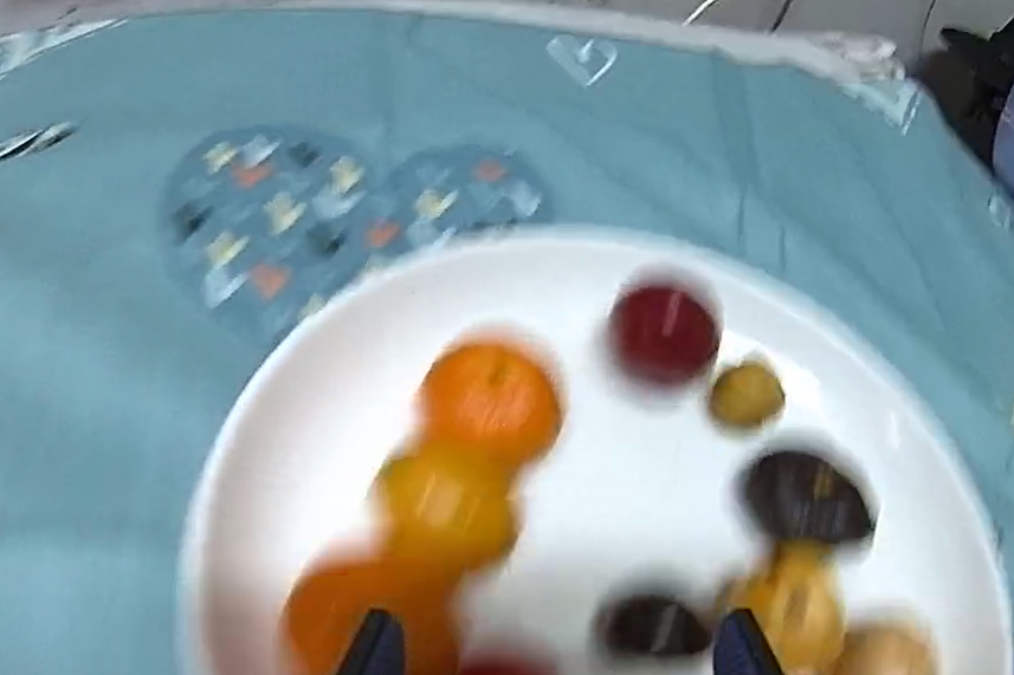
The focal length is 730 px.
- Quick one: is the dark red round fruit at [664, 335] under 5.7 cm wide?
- Yes
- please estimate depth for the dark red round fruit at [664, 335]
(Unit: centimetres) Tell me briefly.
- 24.3 cm from the camera.
